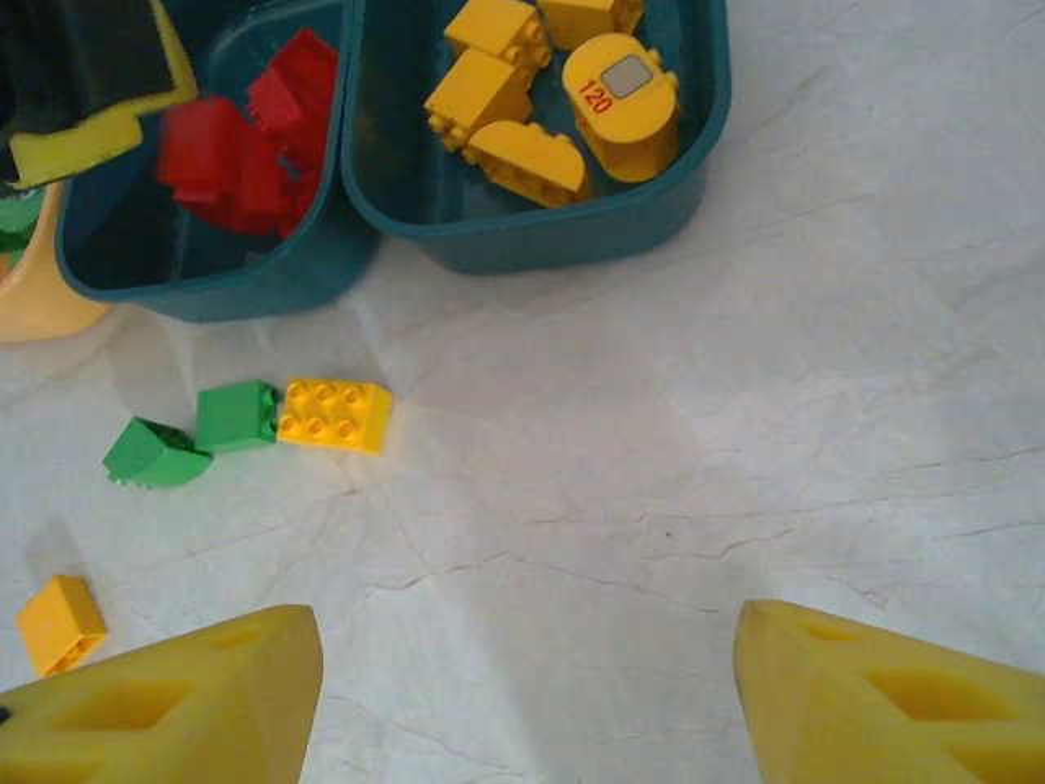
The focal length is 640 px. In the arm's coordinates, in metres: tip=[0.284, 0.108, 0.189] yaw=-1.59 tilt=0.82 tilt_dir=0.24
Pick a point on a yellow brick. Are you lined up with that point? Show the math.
Yellow brick: pixel (335, 414)
Going straight down, the gripper lands at: (647, 619)
Error right in the image ≈ -0.135 m
Error up in the image ≈ 0.092 m
Image right, in the arm's axes = (cos(yaw), sin(yaw)) = (cos(-1.59), sin(-1.59)) = (-0.019, -1.000)
Image up, in the arm's axes = (-sin(yaw), cos(yaw)) = (1.000, -0.019)
Move = error right × image right + error up × image up = -0.135 × (-0.019, -1.000) + 0.092 × (1.000, -0.019) = (0.095, 0.133) m
New position = tip + move = (0.284, 0.108) + (0.095, 0.133) = (0.379, 0.241) m
Length of the move = √(0.095² + 0.133²) = 0.163 m
Lined up (within 0.02 m)? 0.163 ≥ 0.02, so no
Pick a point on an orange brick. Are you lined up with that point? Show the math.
Orange brick: pixel (61, 621)
Going straight down, the gripper lands at: (647, 619)
Error right in the image ≈ -0.292 m
Error up in the image ≈ 0.000 m
Image right, in the arm's axes = (cos(yaw), sin(yaw)) = (cos(-1.59), sin(-1.59)) = (-0.019, -1.000)
Image up, in the arm's axes = (-sin(yaw), cos(yaw)) = (1.000, -0.019)
Move = error right × image right + error up × image up = -0.292 × (-0.019, -1.000) + 0.000 × (1.000, -0.019) = (0.006, 0.292) m
New position = tip + move = (0.284, 0.108) + (0.006, 0.292) = (0.290, 0.400) m
Length of the move = √(0.006² + 0.292²) = 0.292 m
Lined up (within 0.02 m)? 0.292 ≥ 0.02, so no
